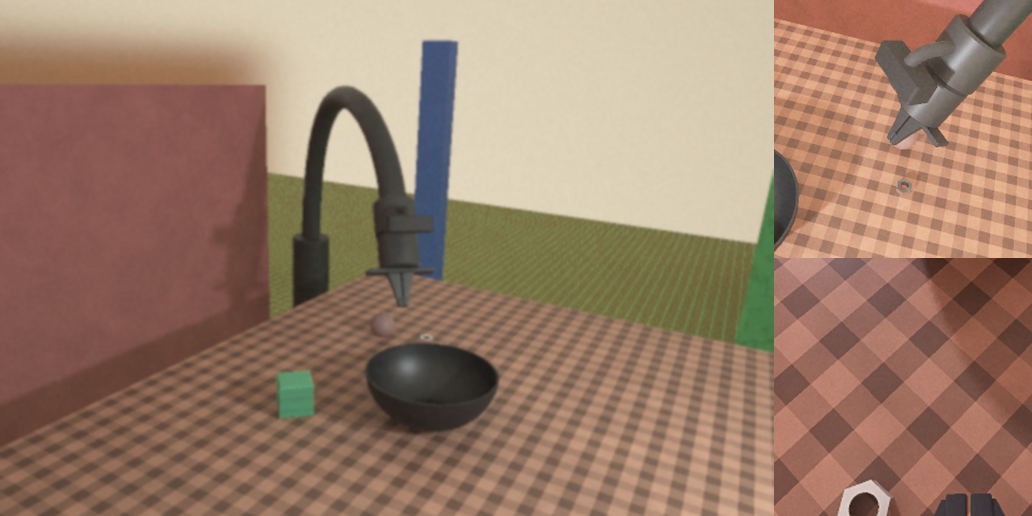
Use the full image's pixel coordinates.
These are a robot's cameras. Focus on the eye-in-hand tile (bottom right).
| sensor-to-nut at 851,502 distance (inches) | 7 |
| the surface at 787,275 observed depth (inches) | 8 |
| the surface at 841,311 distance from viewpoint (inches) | 8 |
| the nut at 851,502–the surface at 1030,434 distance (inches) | 3 |
